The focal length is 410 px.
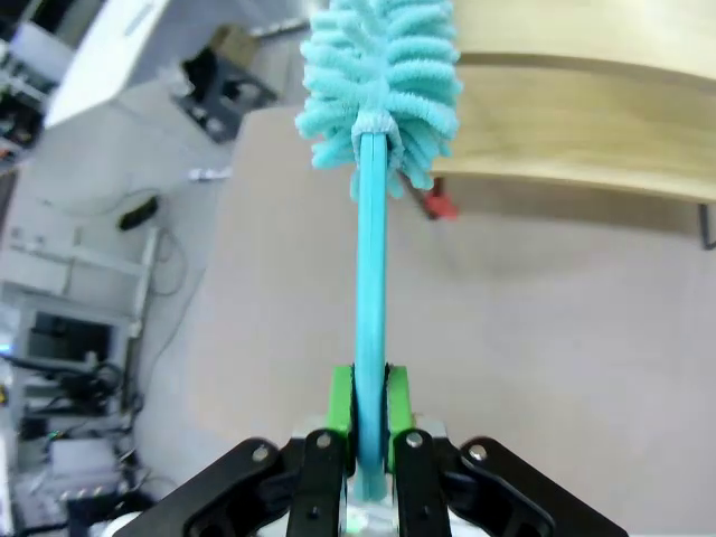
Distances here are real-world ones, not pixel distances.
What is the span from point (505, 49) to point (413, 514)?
240 mm

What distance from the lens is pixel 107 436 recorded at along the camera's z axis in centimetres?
170.6

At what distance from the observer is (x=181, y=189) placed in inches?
78.56

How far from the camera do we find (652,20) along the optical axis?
176 mm

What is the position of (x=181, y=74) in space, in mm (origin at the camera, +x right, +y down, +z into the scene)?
(-764, -837, 1425)

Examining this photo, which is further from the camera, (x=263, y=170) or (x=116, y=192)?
(x=116, y=192)

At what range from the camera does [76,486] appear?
1.484m

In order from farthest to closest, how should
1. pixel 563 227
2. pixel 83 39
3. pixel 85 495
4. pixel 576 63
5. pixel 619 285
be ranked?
pixel 83 39
pixel 85 495
pixel 563 227
pixel 619 285
pixel 576 63

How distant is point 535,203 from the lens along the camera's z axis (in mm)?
515

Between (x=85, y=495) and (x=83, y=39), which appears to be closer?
(x=85, y=495)

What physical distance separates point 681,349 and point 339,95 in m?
0.516

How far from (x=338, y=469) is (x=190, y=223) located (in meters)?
2.046

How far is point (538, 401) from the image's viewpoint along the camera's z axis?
0.464 metres

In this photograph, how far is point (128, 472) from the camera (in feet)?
5.730

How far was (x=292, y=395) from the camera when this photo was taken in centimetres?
58.3

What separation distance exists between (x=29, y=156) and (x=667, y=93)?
16.501 ft

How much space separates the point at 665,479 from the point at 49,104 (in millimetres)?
5441

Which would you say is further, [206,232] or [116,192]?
[116,192]

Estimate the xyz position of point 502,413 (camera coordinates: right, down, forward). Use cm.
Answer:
(17.3, 17.4, 47.7)

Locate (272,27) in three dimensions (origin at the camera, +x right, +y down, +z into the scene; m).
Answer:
(-0.544, -1.446, 2.018)

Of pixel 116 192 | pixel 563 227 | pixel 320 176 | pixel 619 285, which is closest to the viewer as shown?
pixel 619 285

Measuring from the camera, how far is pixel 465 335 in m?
0.514

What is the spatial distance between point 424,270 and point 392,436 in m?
0.448
